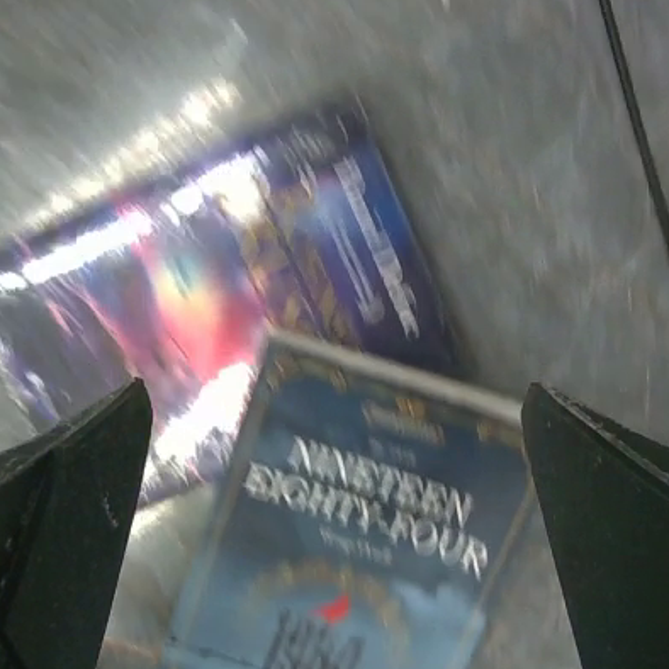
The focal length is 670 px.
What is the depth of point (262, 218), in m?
0.320
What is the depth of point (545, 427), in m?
0.135
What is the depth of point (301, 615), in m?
0.331
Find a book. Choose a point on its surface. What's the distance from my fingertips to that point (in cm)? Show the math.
Where the fingertips would meet: at (336, 405), depth: about 14.9 cm
Book: at (376, 498), depth: about 31.6 cm
Ahead = object depth - fingertip depth = 31.6 - 14.9 = 16.7 cm
Right of the fingertips: about 1.7 cm
Down from the fingertips: about 6.8 cm
Total distance = sqrt(ahead^2 + right^2 + down^2) = sqrt(16.7^2 + 1.7^2 + 6.8^2) = 18.1 cm
